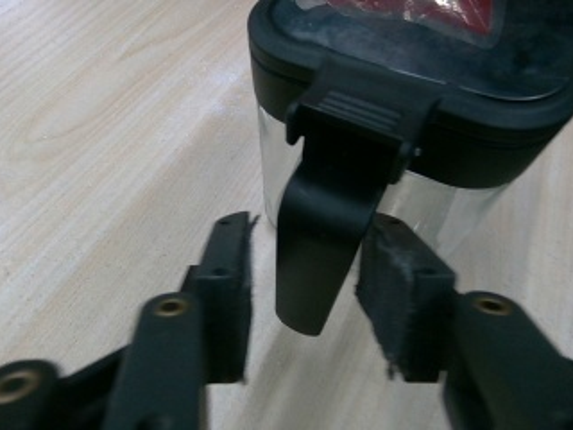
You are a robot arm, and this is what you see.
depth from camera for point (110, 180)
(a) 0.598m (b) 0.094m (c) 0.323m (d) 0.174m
d
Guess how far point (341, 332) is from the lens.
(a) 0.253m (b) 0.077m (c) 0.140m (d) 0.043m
c
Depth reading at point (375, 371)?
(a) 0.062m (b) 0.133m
b
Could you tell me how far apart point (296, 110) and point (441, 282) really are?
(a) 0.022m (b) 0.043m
b
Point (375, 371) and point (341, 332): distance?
0.017m.
